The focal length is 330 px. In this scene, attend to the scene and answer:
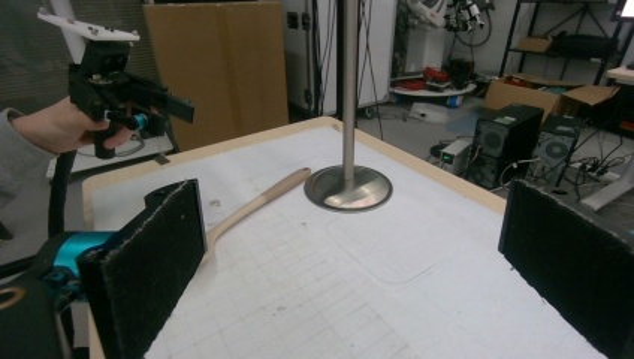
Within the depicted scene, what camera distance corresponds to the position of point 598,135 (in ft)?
7.87

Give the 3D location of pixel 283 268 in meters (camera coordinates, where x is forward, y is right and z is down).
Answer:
(0.395, -0.040, 0.109)

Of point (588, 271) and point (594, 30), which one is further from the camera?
point (594, 30)

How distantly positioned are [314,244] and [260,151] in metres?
0.31

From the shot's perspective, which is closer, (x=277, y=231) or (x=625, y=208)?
(x=277, y=231)

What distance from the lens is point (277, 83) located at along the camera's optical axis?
2143 mm

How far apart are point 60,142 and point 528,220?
0.50 m

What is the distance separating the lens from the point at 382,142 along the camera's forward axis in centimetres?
72.4

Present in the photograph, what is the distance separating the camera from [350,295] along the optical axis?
1.167ft

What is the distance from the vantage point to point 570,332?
30.9 cm

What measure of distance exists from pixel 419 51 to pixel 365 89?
109.0 centimetres

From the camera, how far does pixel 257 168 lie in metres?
0.62

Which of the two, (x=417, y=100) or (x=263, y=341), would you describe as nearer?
(x=263, y=341)

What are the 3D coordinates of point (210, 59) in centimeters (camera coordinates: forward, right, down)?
(185.6, -61.1, -68.7)

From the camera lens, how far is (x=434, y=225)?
458mm

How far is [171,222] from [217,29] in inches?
79.19

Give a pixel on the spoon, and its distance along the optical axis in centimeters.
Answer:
[259, 198], 51.3 centimeters

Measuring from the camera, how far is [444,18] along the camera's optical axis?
9.990 ft
